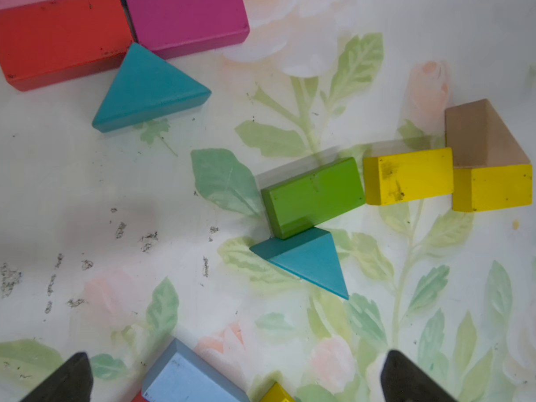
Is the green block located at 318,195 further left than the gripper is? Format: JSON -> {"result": false}
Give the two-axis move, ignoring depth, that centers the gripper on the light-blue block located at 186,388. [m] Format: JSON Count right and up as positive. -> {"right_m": -0.030, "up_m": -0.073}
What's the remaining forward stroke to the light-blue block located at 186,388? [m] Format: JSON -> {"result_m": 0.042}
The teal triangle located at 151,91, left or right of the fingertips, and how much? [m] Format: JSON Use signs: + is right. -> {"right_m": -0.042}
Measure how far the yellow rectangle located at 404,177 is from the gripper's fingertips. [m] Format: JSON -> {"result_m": 0.160}
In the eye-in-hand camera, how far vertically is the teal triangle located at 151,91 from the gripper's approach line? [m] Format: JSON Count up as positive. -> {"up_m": 0.069}
